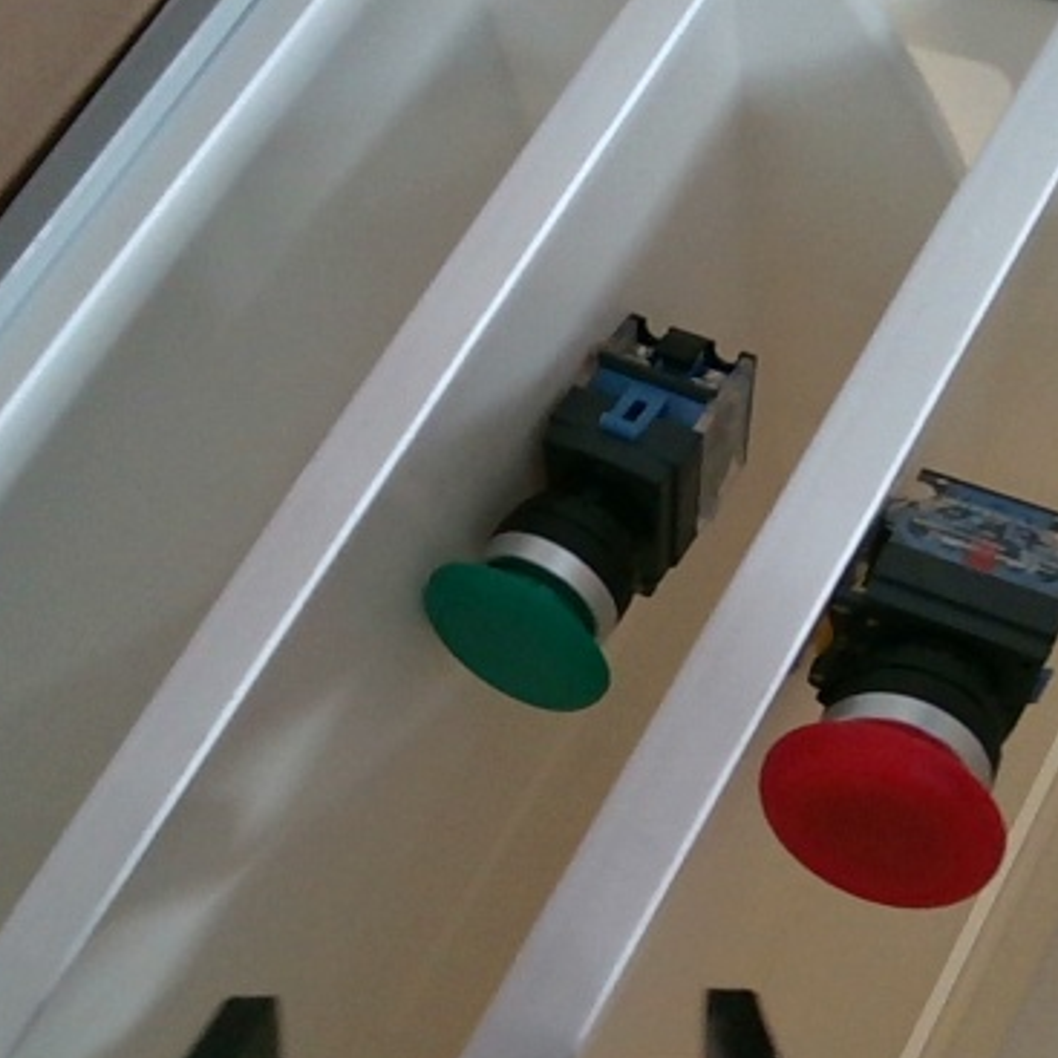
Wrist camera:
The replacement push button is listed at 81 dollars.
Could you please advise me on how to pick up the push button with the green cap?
Grip it gently but firmly around its dark, boxy body, keeping clear of the metal bars on either side and avoiding pressing the cap.
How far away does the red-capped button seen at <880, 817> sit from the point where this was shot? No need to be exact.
18 centimeters.
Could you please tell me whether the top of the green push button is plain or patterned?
The top of the green push button is plain, with no visible pattern or lettering.
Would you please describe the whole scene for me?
Two mushroom-shaped push buttons, one green and one red, lie in a pale container. Silvery-white bars run diagonally across the view, with one bar between the two buttons. Two dark tips, probably from the gripper, show at the bottom edge.
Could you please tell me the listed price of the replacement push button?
81 dollars
